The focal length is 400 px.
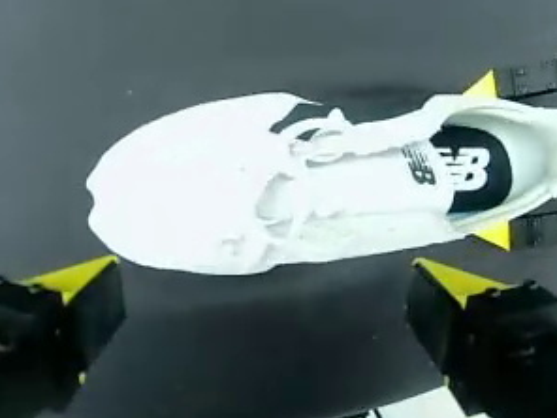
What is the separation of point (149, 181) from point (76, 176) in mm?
91

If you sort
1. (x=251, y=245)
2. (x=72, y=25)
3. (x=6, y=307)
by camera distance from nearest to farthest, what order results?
(x=6, y=307) < (x=251, y=245) < (x=72, y=25)

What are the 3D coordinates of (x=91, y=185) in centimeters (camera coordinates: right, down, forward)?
(-10.5, -1.0, 20.6)

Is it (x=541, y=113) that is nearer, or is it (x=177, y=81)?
(x=541, y=113)

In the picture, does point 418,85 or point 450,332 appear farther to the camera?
point 418,85

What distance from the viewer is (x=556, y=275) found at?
297 millimetres

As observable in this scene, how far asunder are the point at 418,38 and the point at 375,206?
0.543 feet

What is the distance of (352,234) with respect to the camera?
191mm

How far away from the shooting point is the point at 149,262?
0.679ft

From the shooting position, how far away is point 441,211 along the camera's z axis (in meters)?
0.196

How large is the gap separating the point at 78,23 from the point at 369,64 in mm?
224

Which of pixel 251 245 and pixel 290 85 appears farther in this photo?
pixel 290 85

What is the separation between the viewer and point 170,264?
0.204 metres

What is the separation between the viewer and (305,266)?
27.1 cm

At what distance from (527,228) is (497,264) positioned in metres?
0.079

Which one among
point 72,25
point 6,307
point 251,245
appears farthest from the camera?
point 72,25

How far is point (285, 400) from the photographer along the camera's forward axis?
0.894 feet

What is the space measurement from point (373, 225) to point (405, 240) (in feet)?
0.061

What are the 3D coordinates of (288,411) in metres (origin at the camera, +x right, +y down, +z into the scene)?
(0.009, 0.155, 0.273)

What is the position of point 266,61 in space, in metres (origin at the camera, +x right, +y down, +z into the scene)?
(-0.008, -0.103, 0.264)

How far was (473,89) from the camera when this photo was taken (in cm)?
23.5

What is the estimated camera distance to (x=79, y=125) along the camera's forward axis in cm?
25.1

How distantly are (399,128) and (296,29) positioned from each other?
0.418 feet
